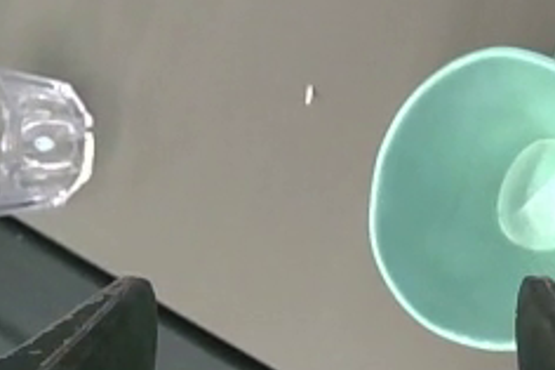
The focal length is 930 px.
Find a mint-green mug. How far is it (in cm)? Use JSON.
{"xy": [502, 173], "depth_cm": 34.5}
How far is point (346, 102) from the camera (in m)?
0.389
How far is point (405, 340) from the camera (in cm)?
37.6
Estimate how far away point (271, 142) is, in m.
0.409
